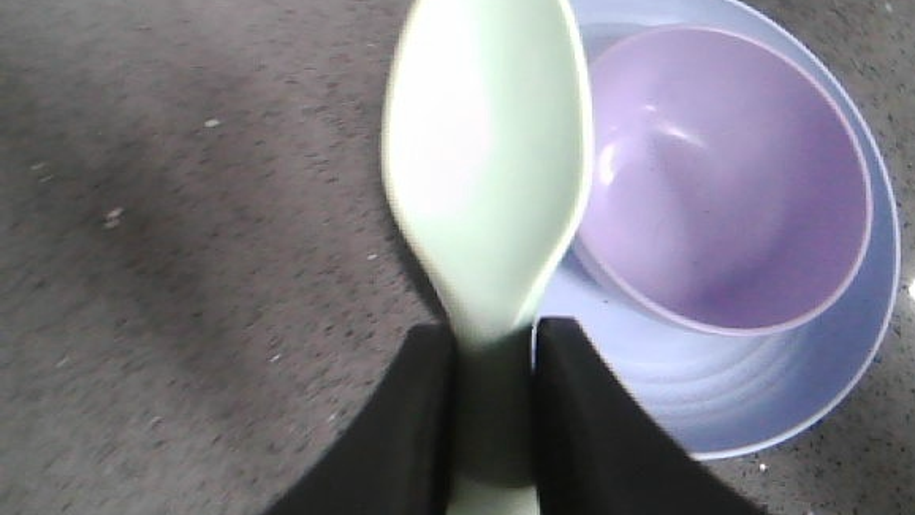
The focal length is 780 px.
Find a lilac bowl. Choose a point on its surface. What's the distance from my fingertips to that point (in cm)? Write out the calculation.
Where the fingertips would meet: at (493, 376), depth ≈ 12.0 cm
Lilac bowl: at (730, 214), depth ≈ 36.2 cm
Forward = object depth - fingertip depth = 36.2 - 12.0 = 24.2 cm
Right of the fingertips ≈ 10.9 cm
Down from the fingertips ≈ -1.4 cm
Distance = √(forward² + right² + down²) = √(24.2² + 10.9² + (-1.4)²) = 26.6 cm
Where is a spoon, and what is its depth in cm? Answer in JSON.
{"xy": [486, 138], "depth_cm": 12.4}
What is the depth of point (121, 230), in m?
0.326
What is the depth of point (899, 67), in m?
0.430
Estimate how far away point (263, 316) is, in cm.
32.2
